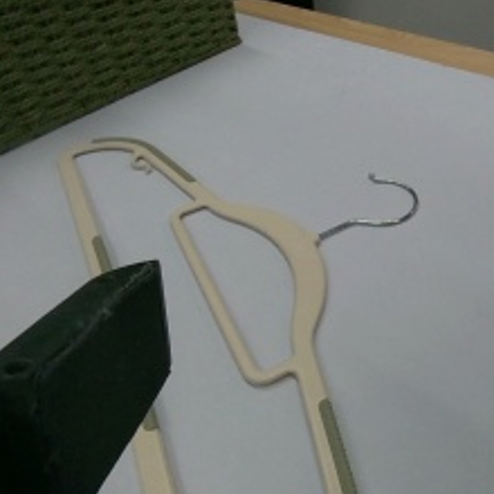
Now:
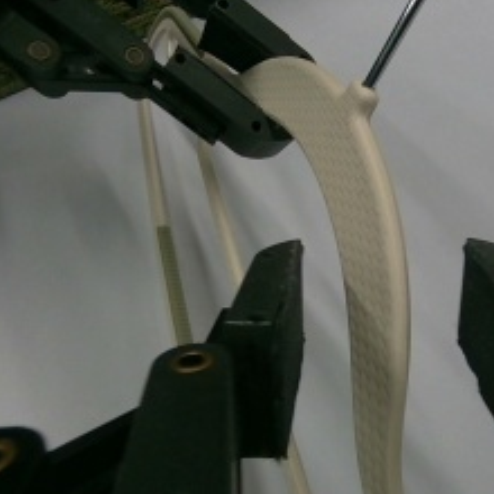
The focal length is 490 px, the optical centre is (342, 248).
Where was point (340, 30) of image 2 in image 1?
[171, 127]
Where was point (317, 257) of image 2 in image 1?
[165, 273]
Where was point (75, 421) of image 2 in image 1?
out of view
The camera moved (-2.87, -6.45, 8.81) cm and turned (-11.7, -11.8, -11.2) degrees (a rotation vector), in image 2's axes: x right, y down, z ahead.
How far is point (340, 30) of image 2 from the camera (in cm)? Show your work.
In image 1: (171, 127)
Lens distortion: small
Without the rotation = (171, 127) rotated by (11.7, 11.8, 11.2) degrees = (306, -1)
Disparity in x = 306 − 340 = -34 px
Pixels from centre = 306 − 342 = -36 px
Depth = (focal length × move right − pixels from centre × move ahead) ÷ disparity = (490 × (-2.87) − (-36) × 8.81) ÷ (-34) = (-1406.3 − (-317.16)) ÷ (-34) = -1089.14 ÷ (-34) = 32.0 cm
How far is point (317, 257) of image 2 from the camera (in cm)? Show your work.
In image 1: (165, 273)
Lens distortion: small
Without the rotation = (165, 273) rotated by (11.7, 11.8, 11.2) degrees = (279, 150)
Disparity in y = 150 − 257 = -107 px
Pixels from centre = 150 − 248 = -98 px
Depth = (focal length × move down − pixels from centre × move ahead) ÷ disparity = (490 × (-6.45) − (-98) × 8.81) ÷ (-107) = (-3160.5 − (-863.38)) ÷ (-107) = -2297.12 ÷ (-107) = 21.5 cm
